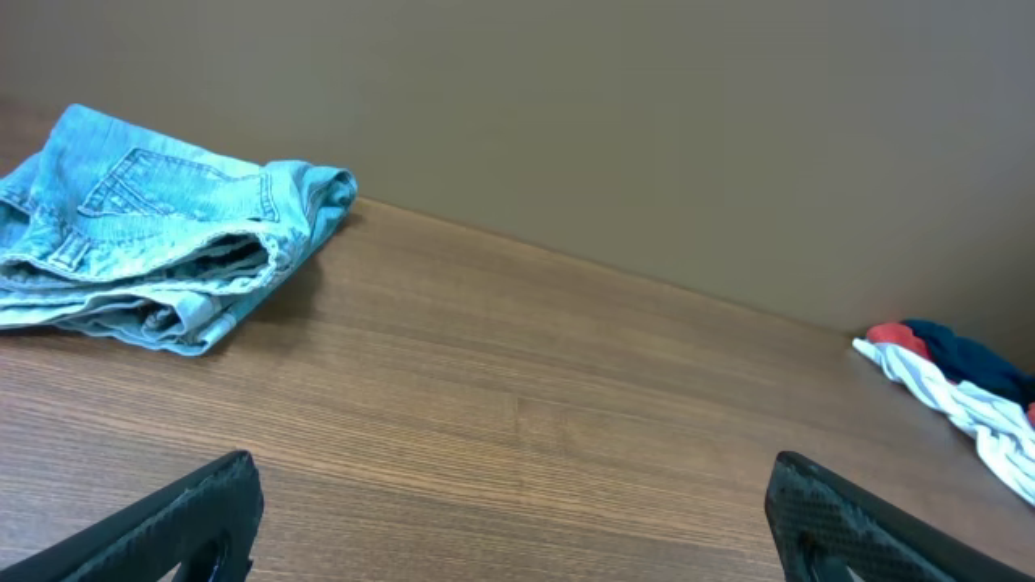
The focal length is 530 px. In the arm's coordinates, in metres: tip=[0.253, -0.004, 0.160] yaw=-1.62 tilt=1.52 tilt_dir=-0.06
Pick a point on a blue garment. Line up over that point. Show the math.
Blue garment: pixel (159, 231)
Where the gripper would land: below the image
Error right in the image ≈ -0.218 m
Error up in the image ≈ 0.271 m
Image right, in the arm's axes = (cos(yaw), sin(yaw)) = (cos(-1.62), sin(-1.62)) = (-0.049, -0.999)
Image up, in the arm's axes = (-sin(yaw), cos(yaw)) = (0.999, -0.049)
Move = error right × image right + error up × image up = -0.218 × (-0.049, -0.999) + 0.271 × (0.999, -0.049) = (0.281, 0.205) m
Goal = tip + move = (0.253, -0.004) + (0.281, 0.205) = (0.534, 0.201) m
Distance to move = √(0.281² + 0.205²) = 0.348 m
Lined up already (within 0.02 m)? 0.348 ≥ 0.02, so no
